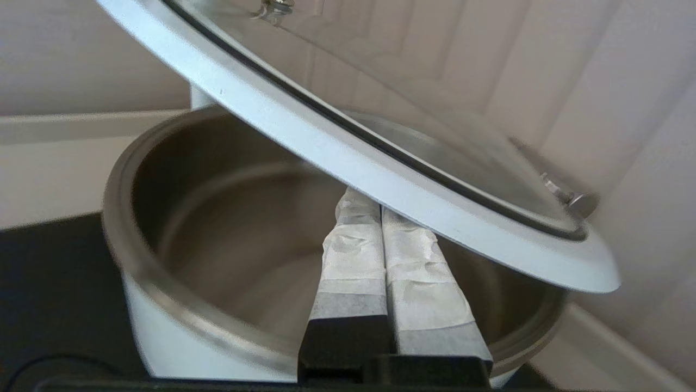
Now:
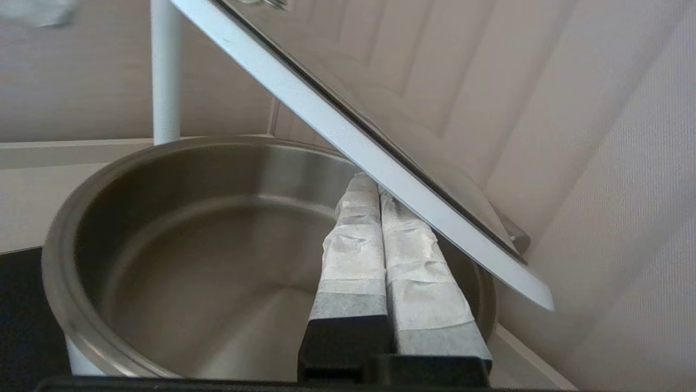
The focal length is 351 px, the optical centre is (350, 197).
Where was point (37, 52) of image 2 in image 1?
[77, 24]
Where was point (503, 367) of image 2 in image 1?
[566, 338]
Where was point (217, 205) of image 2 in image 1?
[260, 172]
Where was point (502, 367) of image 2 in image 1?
[565, 338]
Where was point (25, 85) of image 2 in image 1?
[68, 58]
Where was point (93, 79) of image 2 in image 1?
[130, 50]
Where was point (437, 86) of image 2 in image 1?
[489, 38]
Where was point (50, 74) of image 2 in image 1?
[90, 47]
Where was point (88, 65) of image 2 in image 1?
[125, 36]
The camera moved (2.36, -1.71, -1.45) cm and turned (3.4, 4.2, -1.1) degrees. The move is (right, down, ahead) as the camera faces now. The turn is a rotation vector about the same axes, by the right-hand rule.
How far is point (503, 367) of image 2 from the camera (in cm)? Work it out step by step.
Match in image 1: (566, 338)
Lens distortion: small
With the camera's turn undone = (566, 338) rotated by (-3.4, -4.2, 1.1) degrees = (534, 360)
Disparity in x = 534 - 503 = 31 px
Pixels from centre = 534 - 350 = 184 px
Depth = (focal length * move right - pixels from centre * move ahead) / disparity = (351 * 2.36 - 184 * (-1.45)) / 31 = (828.36 - (-266.8)) / 31 = 1095.16 / 31 = 35.3 cm
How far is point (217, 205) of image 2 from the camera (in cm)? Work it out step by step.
Match in image 1: (260, 172)
Lens distortion: small
With the camera's turn undone = (260, 172) rotated by (-3.4, -4.2, 1.1) degrees = (233, 191)
Disparity in x = 233 - 217 = 16 px
Pixels from centre = 233 - 350 = -117 px
Depth = (focal length * move right - pixels from centre * move ahead) / disparity = (351 * 2.36 - (-117) * (-1.45)) / 16 = (828.36 - 169.65) / 16 = 658.71 / 16 = 41.2 cm
